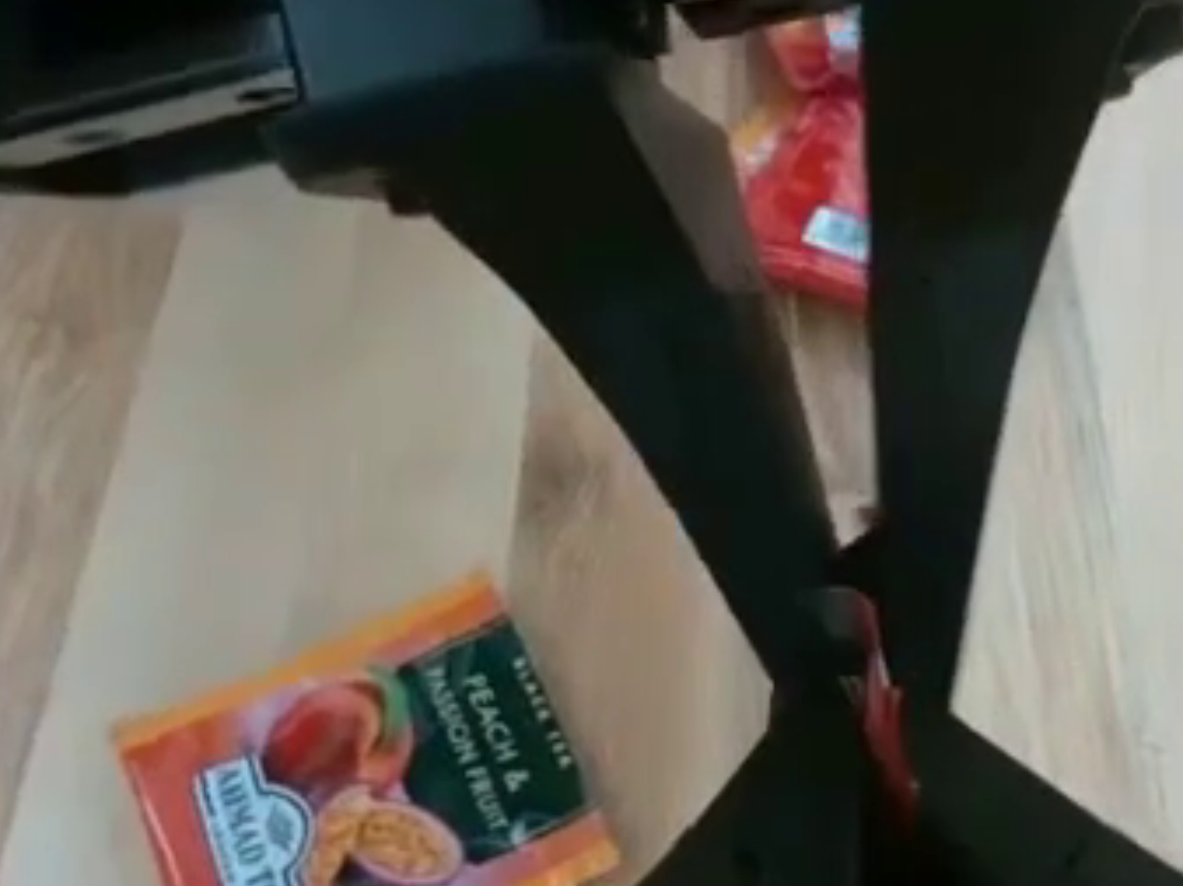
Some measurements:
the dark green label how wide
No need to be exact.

About 0.03 m

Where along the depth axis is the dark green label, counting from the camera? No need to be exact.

About 0.21 m

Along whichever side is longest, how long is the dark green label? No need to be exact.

About 0.04 m

